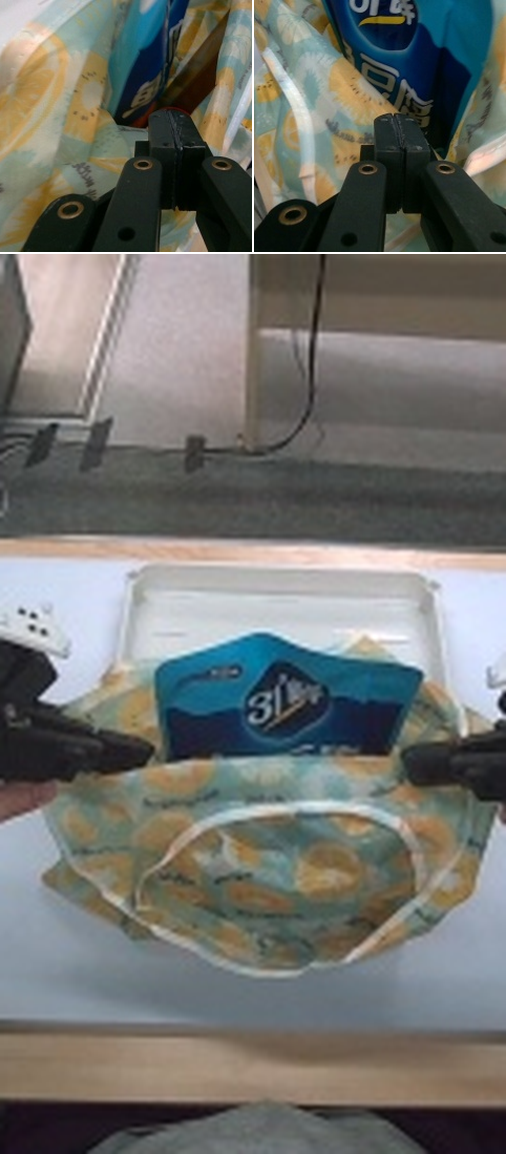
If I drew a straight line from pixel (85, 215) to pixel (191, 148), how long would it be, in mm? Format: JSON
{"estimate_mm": 44}
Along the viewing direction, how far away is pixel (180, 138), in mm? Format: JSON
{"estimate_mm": 90}
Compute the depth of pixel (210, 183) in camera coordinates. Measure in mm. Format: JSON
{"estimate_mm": 67}
